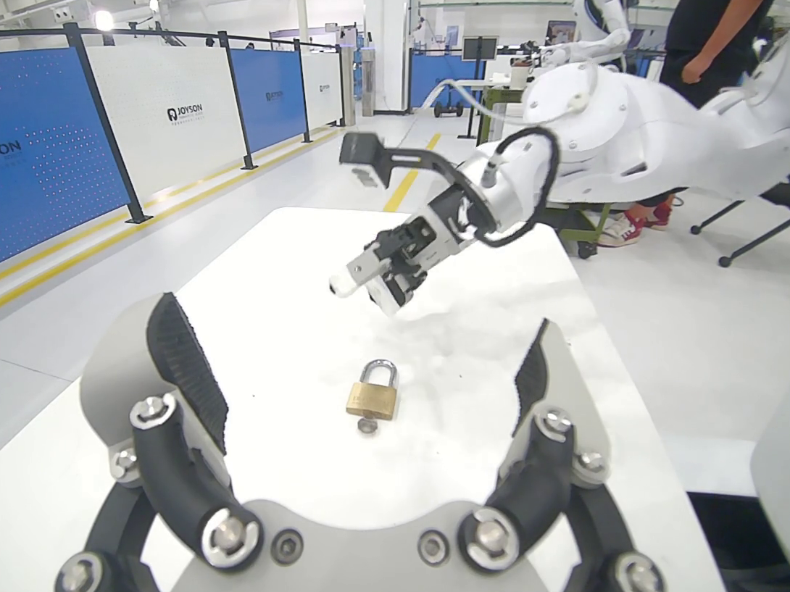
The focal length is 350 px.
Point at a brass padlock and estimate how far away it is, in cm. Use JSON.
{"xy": [370, 400], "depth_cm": 32.9}
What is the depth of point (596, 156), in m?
0.260
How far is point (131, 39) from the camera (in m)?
2.171
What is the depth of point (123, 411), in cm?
8.1
